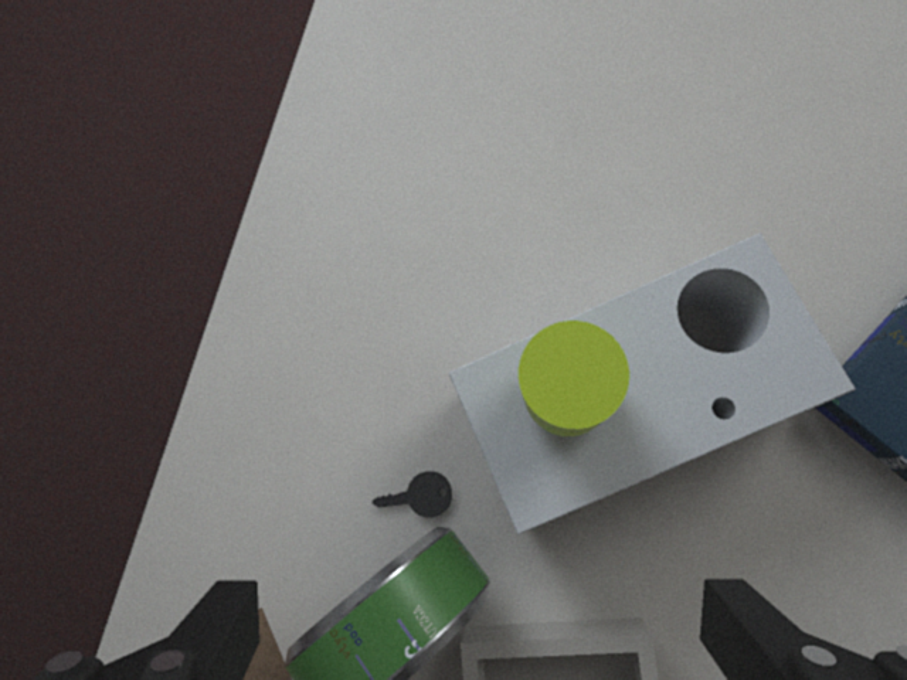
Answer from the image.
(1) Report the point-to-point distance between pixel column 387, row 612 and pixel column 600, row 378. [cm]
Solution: About 11.2 cm
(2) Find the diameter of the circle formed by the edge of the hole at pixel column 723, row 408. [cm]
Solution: About 0.9 cm
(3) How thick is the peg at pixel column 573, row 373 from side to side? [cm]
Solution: About 3.5 cm
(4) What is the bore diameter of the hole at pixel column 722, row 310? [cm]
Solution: About 3.5 cm
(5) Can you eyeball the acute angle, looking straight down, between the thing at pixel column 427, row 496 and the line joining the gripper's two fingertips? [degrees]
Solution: About 29 deg
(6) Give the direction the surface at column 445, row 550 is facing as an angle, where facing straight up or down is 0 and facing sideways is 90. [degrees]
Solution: About 68 deg
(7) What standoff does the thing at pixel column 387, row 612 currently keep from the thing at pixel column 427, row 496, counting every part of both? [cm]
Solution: About 1.3 cm
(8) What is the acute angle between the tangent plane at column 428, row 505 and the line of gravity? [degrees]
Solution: About 90 deg
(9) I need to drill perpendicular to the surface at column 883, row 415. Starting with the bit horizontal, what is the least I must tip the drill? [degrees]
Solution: About 90 deg
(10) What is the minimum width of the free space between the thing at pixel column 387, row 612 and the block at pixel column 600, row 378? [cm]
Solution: About 2.3 cm
